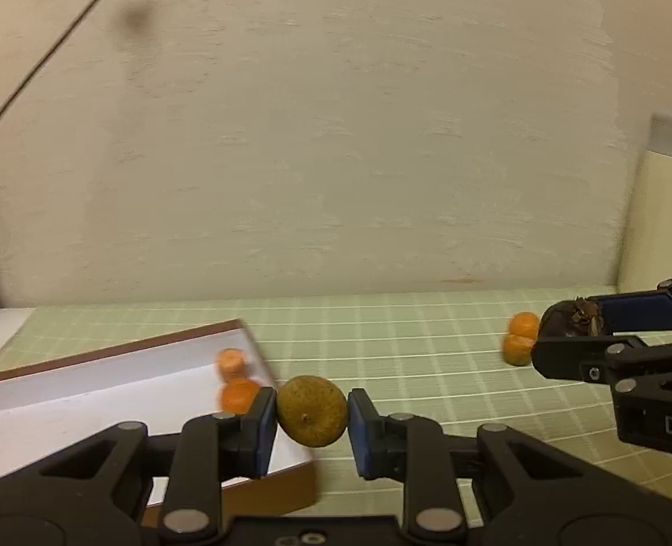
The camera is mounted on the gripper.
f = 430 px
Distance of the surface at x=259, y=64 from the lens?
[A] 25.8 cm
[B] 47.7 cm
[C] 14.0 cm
B
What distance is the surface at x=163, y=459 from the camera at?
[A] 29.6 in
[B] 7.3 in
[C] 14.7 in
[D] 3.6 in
D
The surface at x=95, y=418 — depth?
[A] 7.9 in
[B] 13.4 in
B
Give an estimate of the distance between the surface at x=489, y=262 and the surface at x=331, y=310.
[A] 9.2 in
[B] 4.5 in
A
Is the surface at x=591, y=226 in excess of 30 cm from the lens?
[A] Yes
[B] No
A
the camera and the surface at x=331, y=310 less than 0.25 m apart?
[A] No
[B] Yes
A
